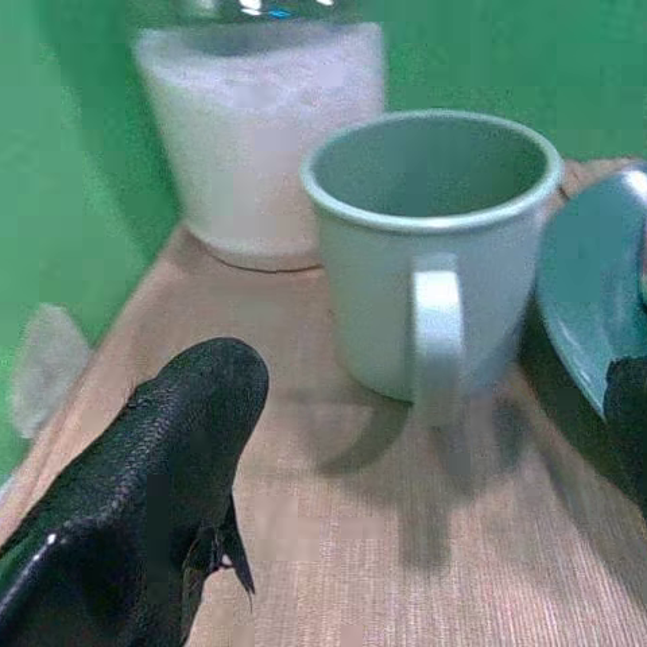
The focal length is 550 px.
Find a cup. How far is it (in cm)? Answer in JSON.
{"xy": [433, 263], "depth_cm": 15.9}
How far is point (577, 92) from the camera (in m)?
0.297
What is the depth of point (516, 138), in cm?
19.1
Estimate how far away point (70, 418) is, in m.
0.200
